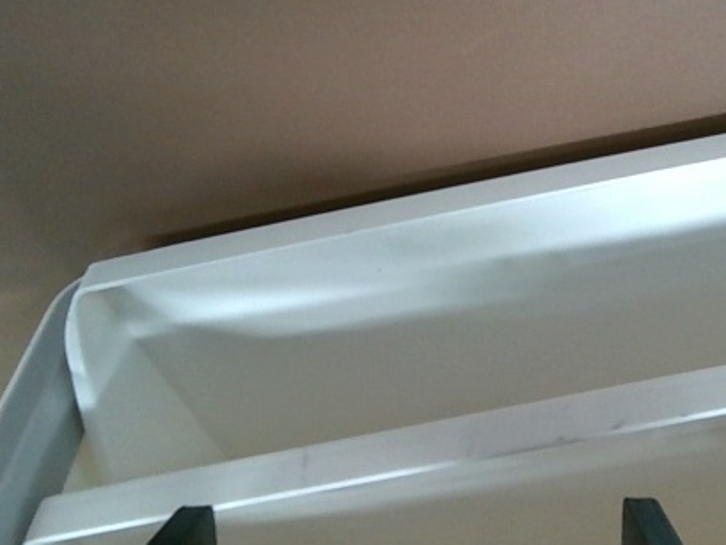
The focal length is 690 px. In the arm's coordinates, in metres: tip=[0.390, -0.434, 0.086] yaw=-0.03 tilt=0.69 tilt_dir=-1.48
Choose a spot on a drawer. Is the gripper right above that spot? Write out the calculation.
Drawer: at (533, 339)
Spot straight below the gripper: (423, 516)
Gap right in the image ≈ 0.041 m
Gap up in the image ≈ -0.025 m (measured in the arm's xy plane; from this camera angle, the point appears above the landing spot)
Image right, in the arm's axes = (cos(yaw), sin(yaw)) = (cos(-0.03), sin(-0.03)) = (1.000, -0.030)
Image up, in the arm's axes = (-sin(yaw), cos(yaw)) = (0.030, 1.000)
Move = gap right × image right + gap up × image up = 0.041 × (1.000, -0.030) + (-0.025) × (0.030, 1.000) = (0.040, -0.026) m
New position = tip + move = (0.390, -0.434) + (0.040, -0.026) = (0.430, -0.460) m
Distance to move = √(0.040² + (-0.026)²) = 0.048 m
Lined up (within 0.02 m)? 0.048 ≥ 0.02, so no
